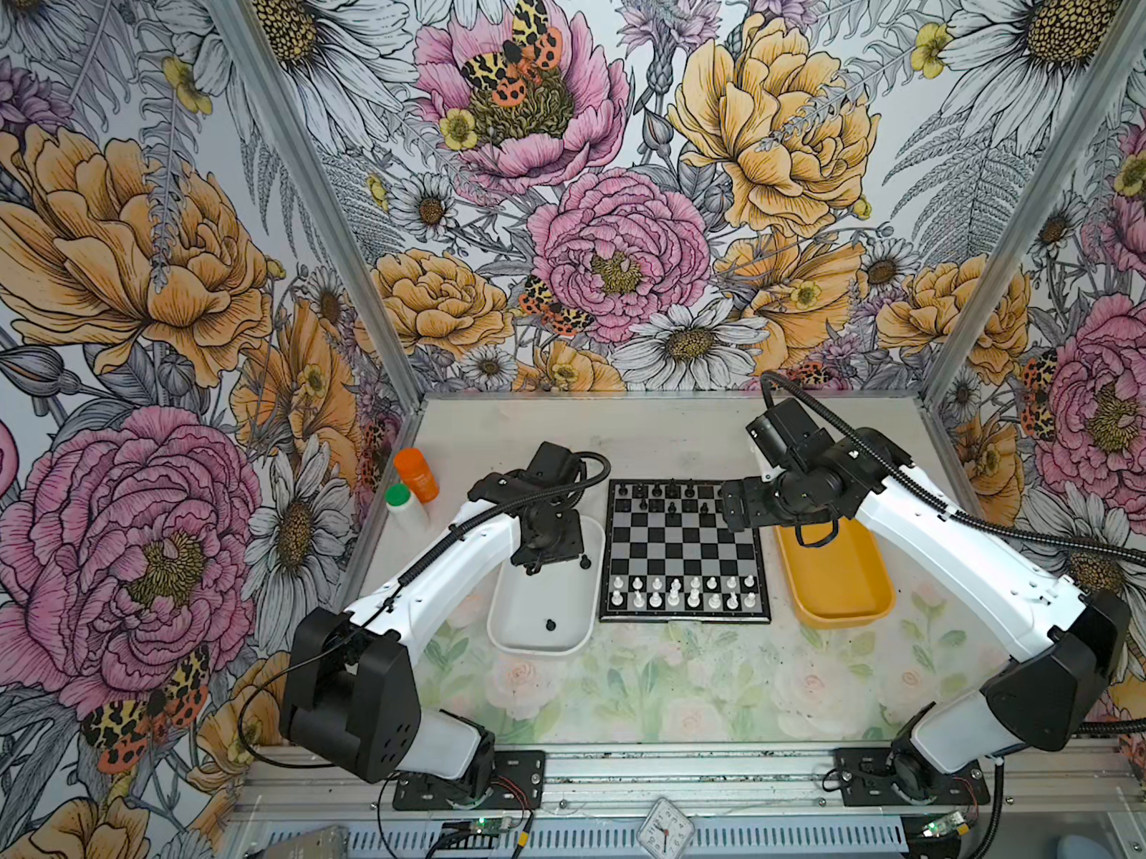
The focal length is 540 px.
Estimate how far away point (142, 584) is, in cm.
60.7
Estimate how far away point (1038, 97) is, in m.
0.835
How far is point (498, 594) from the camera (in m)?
0.865
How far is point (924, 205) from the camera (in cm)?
96.2
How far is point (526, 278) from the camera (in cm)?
106.6
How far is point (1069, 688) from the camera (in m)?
0.409
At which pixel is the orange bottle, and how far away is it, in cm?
(415, 470), 100.2 cm
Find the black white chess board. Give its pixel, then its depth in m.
(672, 550), 0.970 m
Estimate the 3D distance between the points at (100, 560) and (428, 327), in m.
0.699
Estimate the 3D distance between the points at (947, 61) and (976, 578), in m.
0.773
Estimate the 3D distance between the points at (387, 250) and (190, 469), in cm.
52.7
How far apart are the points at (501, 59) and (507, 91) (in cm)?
4.1
